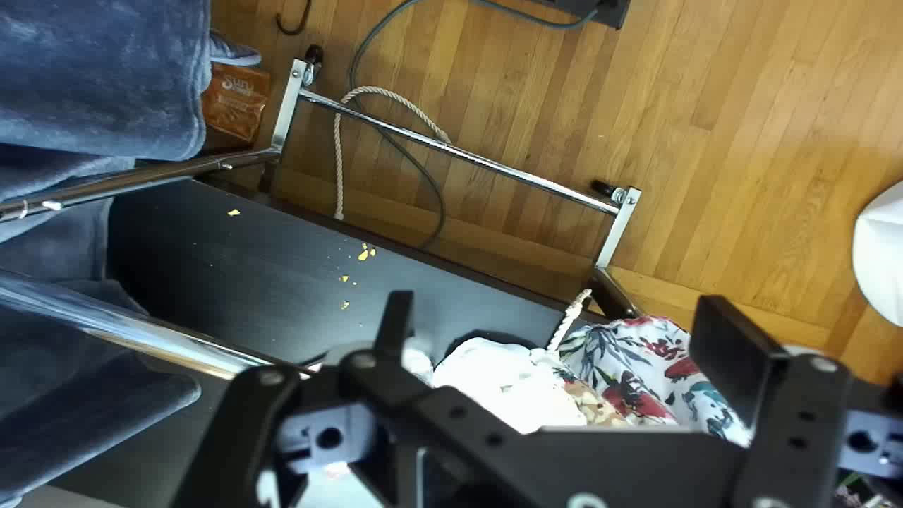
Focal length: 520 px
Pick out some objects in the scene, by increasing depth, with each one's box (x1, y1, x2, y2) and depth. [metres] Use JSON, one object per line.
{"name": "metal garment rack", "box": [0, 48, 642, 377], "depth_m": 0.308}
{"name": "blue blanket", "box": [0, 145, 135, 262], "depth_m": 0.372}
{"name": "blue blanket", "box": [0, 0, 210, 160], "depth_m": 0.409}
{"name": "white cloth", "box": [558, 316, 751, 447], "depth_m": 0.522}
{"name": "blue blanket", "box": [0, 281, 200, 506], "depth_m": 0.538}
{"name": "white cloth", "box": [432, 338, 587, 433], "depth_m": 0.737}
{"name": "orange snack bag", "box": [202, 63, 269, 142], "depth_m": 1.093}

